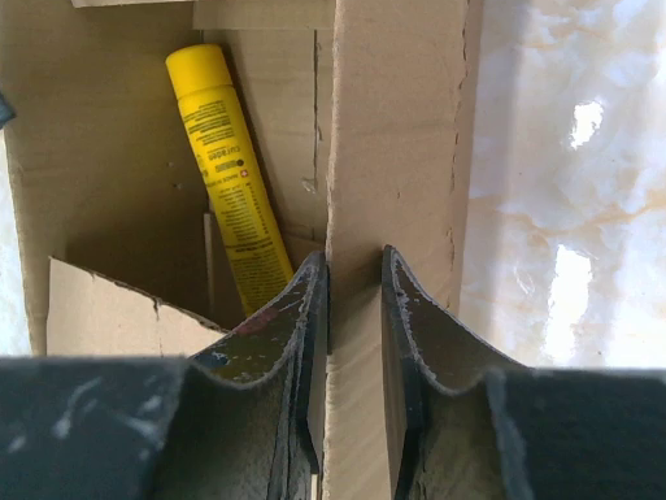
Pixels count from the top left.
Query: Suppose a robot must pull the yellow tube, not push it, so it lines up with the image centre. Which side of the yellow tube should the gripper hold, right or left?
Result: Right.
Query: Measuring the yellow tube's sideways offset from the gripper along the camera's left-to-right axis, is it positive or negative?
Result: Negative.
